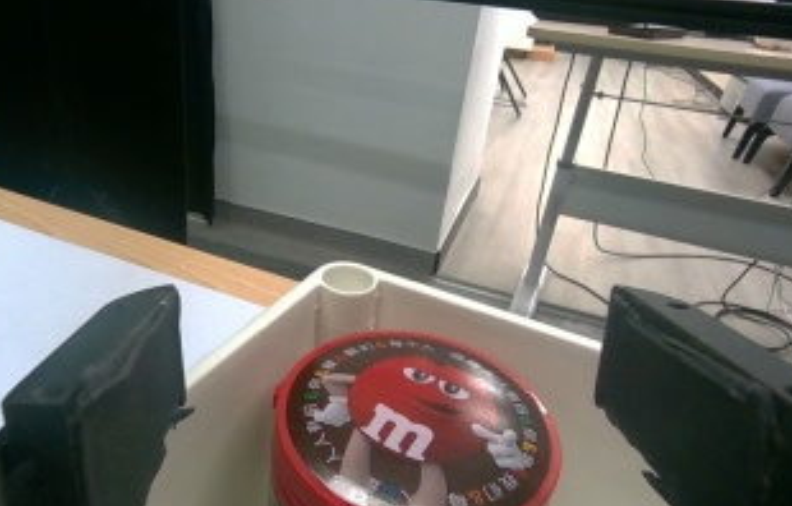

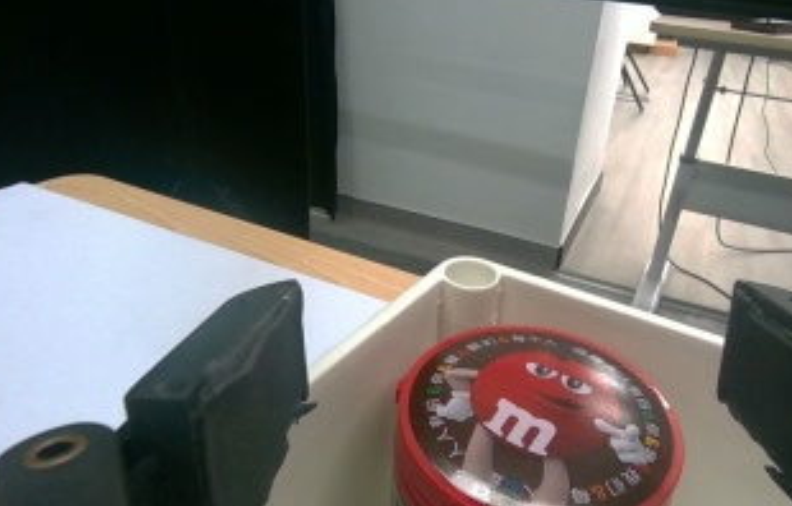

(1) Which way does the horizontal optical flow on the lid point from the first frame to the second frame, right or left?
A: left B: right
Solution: B: right
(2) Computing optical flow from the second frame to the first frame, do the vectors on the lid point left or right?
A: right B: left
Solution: B: left
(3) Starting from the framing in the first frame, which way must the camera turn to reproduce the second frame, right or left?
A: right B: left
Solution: B: left
